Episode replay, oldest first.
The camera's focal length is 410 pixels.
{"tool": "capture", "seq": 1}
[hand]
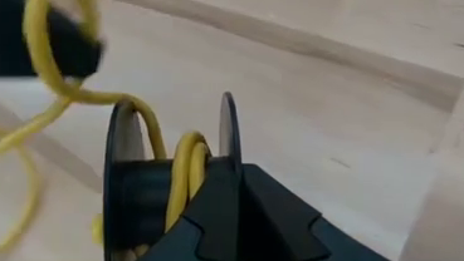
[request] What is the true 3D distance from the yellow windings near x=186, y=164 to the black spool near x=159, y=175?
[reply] approximately 0.9 centimeters
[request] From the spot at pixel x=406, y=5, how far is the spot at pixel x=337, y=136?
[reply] approximately 7.7 centimeters
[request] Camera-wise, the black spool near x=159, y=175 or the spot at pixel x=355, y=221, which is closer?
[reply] the black spool near x=159, y=175
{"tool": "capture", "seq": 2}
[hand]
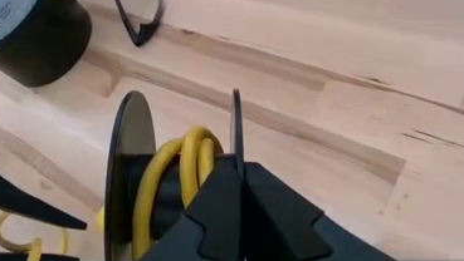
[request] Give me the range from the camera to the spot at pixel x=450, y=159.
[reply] approximately 25.6 centimeters
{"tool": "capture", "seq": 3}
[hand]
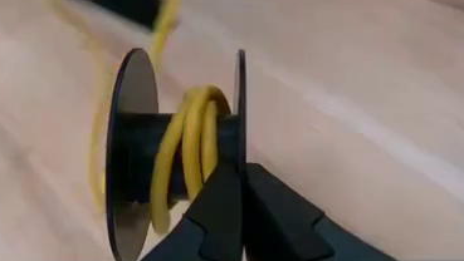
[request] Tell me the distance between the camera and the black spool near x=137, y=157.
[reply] approximately 11.9 centimeters
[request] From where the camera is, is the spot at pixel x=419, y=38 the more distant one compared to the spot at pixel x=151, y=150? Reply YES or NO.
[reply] YES
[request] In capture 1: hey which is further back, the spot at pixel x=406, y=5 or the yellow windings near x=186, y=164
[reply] the spot at pixel x=406, y=5
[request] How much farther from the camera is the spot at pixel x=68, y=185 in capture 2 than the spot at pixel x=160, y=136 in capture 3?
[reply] 21.7 centimeters
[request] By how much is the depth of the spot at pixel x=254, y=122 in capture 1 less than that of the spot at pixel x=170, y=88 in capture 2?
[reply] 12.7 centimeters
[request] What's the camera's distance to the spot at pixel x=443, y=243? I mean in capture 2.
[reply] approximately 24.0 centimeters
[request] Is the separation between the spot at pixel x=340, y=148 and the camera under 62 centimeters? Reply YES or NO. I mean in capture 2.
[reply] YES
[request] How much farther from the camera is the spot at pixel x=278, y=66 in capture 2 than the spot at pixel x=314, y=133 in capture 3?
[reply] 11.0 centimeters
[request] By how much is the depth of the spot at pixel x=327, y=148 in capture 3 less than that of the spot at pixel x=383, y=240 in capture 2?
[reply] 4.4 centimeters
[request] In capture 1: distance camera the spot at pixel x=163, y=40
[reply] approximately 25.2 centimeters
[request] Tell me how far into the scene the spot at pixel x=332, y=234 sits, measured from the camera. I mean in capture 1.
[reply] approximately 6.9 centimeters
